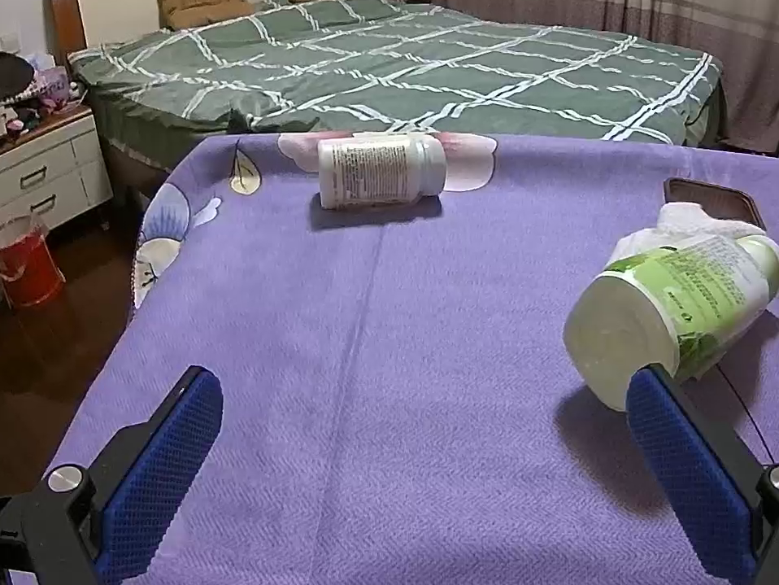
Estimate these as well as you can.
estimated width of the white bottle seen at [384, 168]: 0.05 m
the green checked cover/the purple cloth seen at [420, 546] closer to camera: the purple cloth
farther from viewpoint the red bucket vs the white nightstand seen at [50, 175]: the white nightstand
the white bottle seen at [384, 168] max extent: 0.08 m
